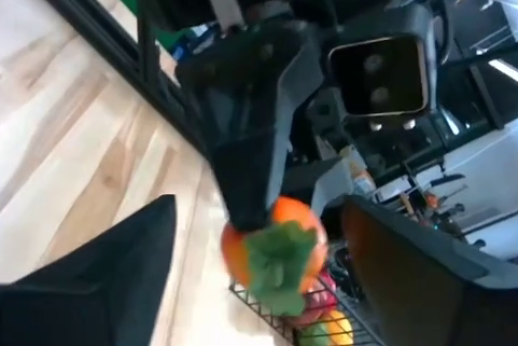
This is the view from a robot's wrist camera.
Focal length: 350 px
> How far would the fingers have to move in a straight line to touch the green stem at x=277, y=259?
1.4 centimetres.
